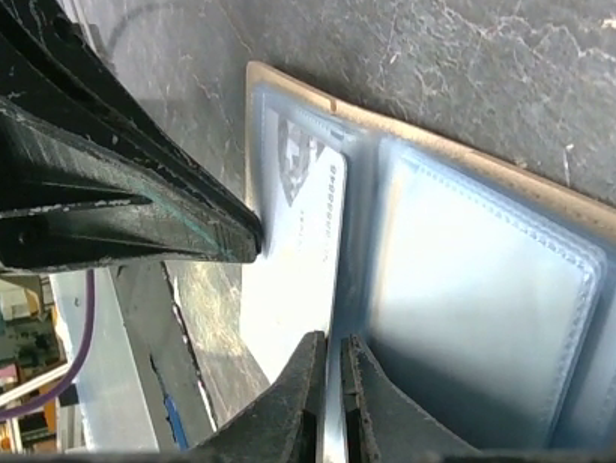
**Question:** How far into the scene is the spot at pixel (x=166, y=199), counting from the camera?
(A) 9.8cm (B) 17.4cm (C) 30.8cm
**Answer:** (B)

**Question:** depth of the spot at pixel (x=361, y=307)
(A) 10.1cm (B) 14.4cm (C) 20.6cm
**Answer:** (B)

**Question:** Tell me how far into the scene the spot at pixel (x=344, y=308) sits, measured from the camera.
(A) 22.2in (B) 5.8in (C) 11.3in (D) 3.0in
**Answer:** (B)

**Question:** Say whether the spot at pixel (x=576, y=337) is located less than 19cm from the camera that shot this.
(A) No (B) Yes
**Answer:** (B)

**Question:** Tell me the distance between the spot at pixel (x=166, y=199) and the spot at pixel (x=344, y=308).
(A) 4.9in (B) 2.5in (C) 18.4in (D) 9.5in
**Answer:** (B)

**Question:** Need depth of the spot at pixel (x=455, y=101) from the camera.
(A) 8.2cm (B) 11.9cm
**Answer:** (B)

